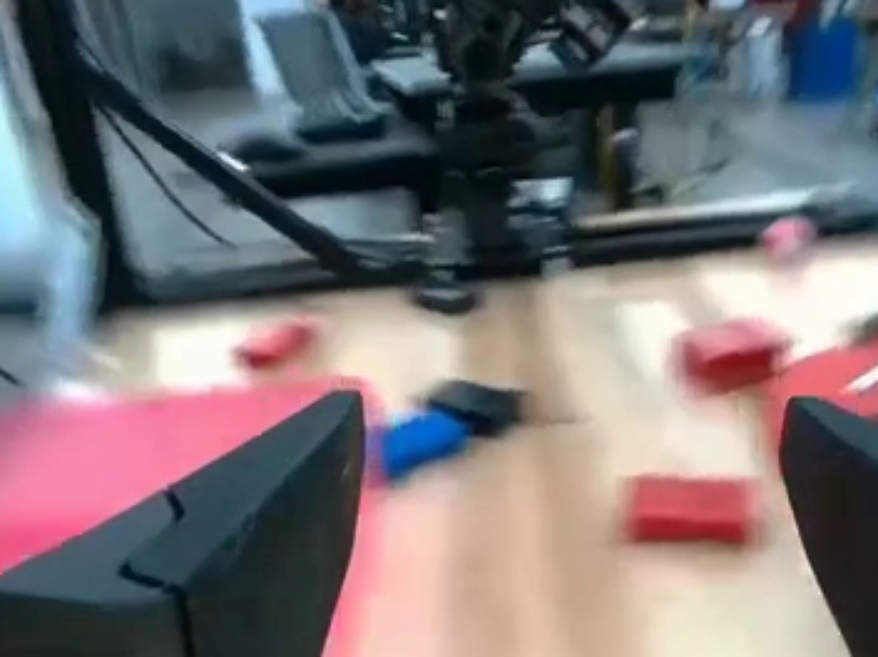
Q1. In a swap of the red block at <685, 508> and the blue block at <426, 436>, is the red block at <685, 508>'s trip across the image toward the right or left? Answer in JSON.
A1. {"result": "left"}

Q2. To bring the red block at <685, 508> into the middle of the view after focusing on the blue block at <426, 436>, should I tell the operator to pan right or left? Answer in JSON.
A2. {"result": "right"}

